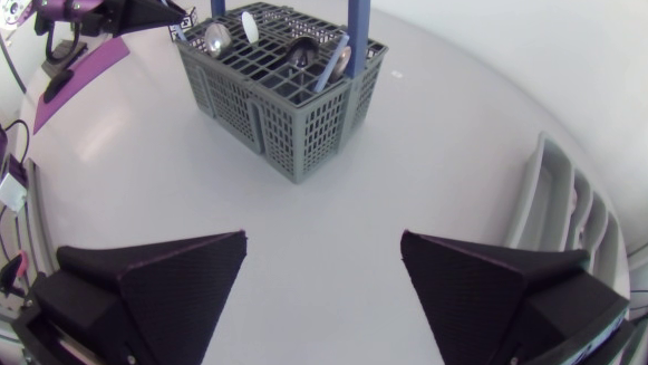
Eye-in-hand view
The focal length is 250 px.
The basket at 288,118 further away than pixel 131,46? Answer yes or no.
no
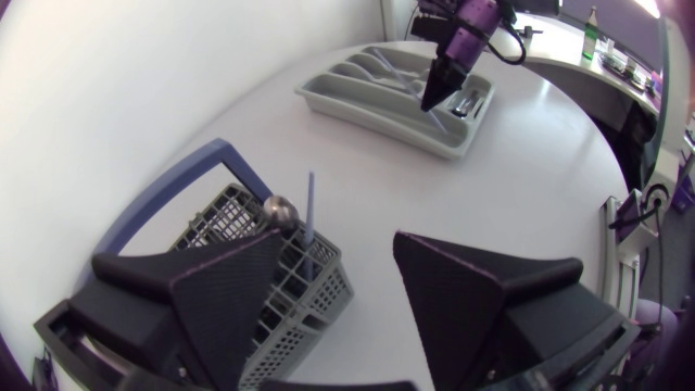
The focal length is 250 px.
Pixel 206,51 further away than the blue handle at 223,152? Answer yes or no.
yes
